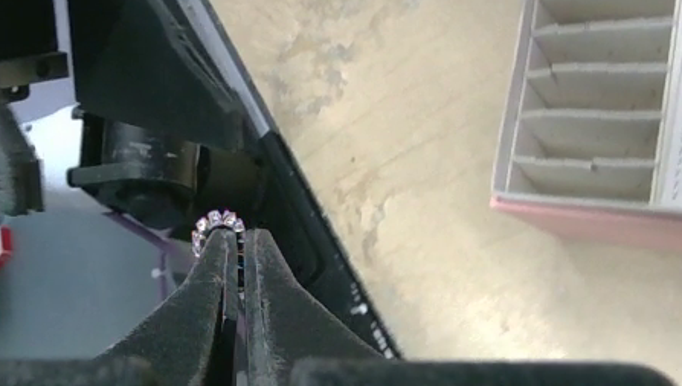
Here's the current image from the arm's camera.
the tabletop seen at (444,72) depth (from camera) ... 44 centimetres
the open box depth from viewpoint ... 27 centimetres
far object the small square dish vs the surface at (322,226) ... not found
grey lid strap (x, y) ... not visible
